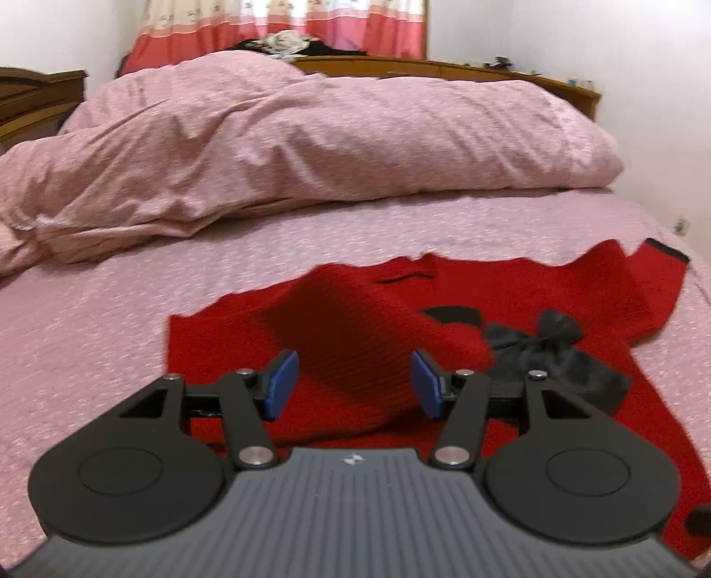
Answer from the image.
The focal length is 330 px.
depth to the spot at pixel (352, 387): 0.230 m
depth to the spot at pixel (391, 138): 0.511 m
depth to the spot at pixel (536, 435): 0.061 m
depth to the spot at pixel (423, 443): 0.212 m
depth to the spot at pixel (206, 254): 0.443 m
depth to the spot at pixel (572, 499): 0.040 m
